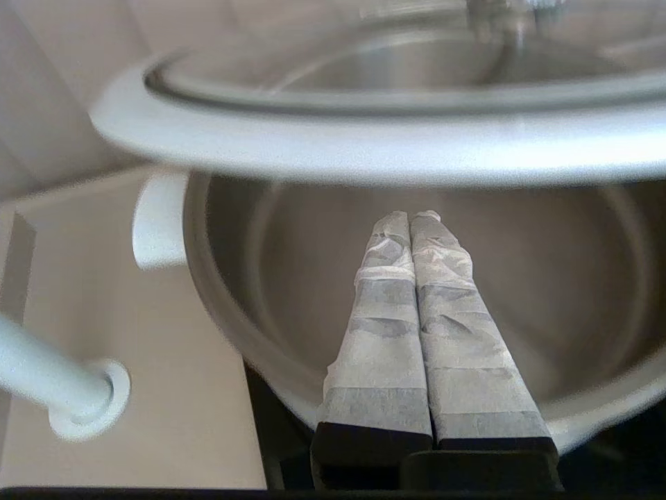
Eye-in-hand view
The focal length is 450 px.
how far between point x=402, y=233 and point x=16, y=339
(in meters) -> 0.243 meters
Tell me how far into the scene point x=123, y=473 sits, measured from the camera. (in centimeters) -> 29.7 centimeters
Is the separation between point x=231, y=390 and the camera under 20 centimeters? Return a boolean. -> false
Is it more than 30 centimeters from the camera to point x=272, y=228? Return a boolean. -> true
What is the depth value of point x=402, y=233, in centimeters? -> 11.9 centimeters
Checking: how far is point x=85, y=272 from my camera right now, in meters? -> 0.399 meters
